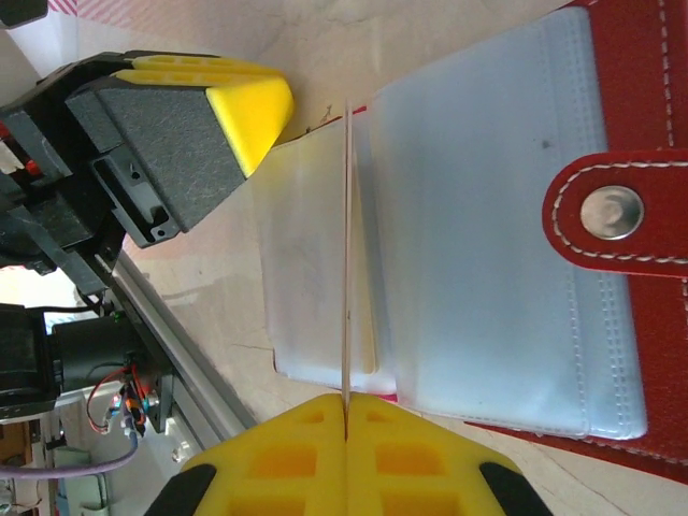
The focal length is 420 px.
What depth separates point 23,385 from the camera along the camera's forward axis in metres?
0.323

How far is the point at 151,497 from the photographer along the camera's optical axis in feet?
1.380

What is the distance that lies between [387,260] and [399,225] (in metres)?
0.012

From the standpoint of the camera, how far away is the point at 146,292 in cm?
37.4

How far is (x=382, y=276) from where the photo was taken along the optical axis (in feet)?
0.424

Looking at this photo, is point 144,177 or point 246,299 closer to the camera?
point 144,177

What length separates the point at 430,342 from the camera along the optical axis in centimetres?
11.6

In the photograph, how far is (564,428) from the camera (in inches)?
3.72

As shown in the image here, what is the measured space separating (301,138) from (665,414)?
0.130m

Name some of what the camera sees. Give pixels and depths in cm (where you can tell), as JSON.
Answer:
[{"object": "open red holder", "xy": [629, 97], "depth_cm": 8.2}, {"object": "card", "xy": [346, 247]}]

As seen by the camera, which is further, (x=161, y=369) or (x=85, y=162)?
(x=161, y=369)

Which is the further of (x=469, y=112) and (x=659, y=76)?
(x=469, y=112)

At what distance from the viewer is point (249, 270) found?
22.7cm

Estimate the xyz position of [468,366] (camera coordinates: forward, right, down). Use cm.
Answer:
(10.8, 3.3, 2.7)

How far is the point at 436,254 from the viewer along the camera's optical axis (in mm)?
112

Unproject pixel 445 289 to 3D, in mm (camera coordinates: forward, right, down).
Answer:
(111, 28, 8)

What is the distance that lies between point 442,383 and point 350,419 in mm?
45
